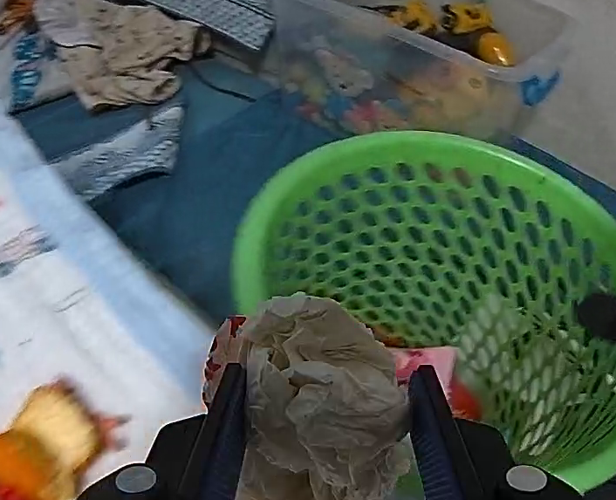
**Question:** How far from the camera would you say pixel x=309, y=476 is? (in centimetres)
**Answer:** 11.5cm

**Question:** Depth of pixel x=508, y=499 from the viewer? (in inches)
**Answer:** 2.8in

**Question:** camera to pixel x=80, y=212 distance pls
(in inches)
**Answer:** 12.4in

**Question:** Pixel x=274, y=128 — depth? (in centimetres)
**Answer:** 88.1cm

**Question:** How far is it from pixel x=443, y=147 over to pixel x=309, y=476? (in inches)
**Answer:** 12.4in

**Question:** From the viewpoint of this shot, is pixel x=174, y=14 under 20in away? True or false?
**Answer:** false

